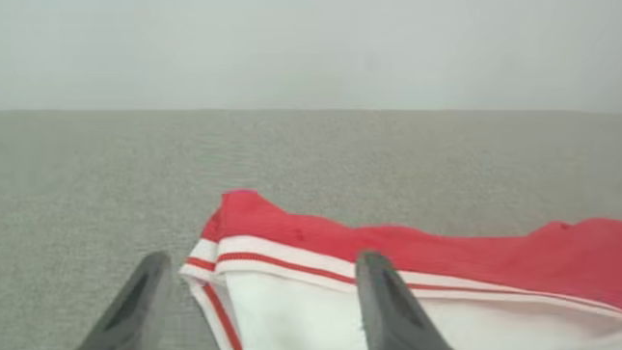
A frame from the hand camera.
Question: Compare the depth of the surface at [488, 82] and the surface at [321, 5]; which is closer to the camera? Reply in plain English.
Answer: Comparing how far the surface at [488, 82] and the surface at [321, 5] are from the camera, the nearer is the surface at [321, 5].

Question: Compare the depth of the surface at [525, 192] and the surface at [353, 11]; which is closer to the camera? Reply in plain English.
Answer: Comparing how far the surface at [525, 192] and the surface at [353, 11] are from the camera, the nearer is the surface at [525, 192].

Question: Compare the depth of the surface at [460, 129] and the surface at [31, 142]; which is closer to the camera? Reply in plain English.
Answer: Comparing how far the surface at [460, 129] and the surface at [31, 142] are from the camera, the nearer is the surface at [31, 142].

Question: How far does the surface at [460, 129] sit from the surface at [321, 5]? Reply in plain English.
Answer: The actual distance between the surface at [321, 5] and the surface at [460, 129] is close to 21.4 cm.

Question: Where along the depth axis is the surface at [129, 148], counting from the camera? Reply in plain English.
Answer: Seen from the camera, the surface at [129, 148] lies at a depth of 30.8 cm.

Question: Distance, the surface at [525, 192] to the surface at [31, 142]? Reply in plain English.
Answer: The straight-line distance between the surface at [525, 192] and the surface at [31, 142] is 32.8 cm.

